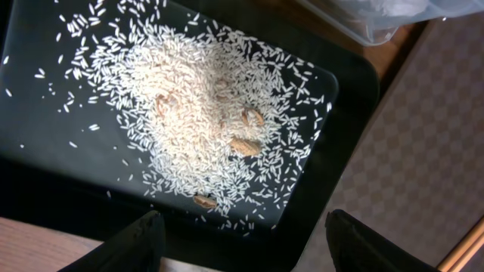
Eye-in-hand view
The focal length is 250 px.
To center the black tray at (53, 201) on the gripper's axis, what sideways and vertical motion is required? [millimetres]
143mm left and 52mm down.
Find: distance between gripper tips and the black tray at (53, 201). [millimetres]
About 168mm.
